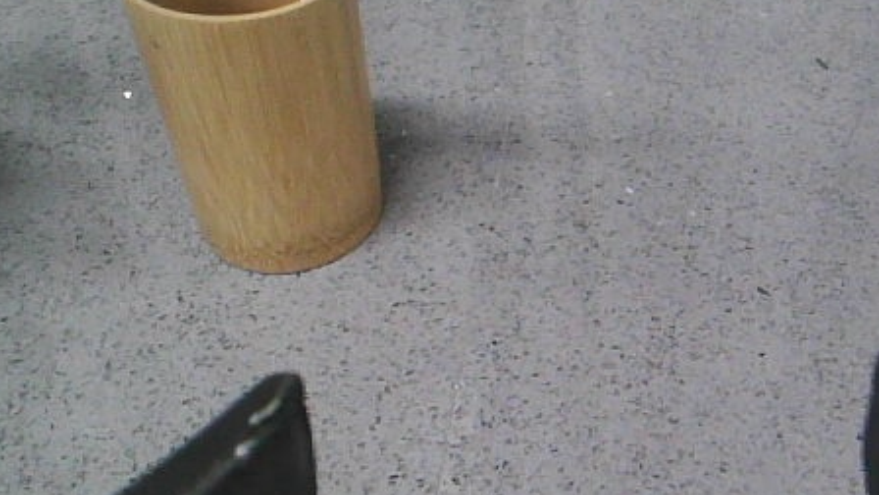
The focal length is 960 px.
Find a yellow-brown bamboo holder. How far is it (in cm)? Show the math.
Position in the image: (259, 79)
Opposite edges: (164, 117), (363, 50)
Size in the image = √((363 - 164)² + (117 - 50)²) = 210 px
Real size ≈ 7.5 cm
Depth = focal length · real size / size in the image = 960 · 7.5 / 210 = 34.3 cm
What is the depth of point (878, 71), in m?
0.537
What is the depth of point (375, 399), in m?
0.365
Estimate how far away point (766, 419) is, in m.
0.370
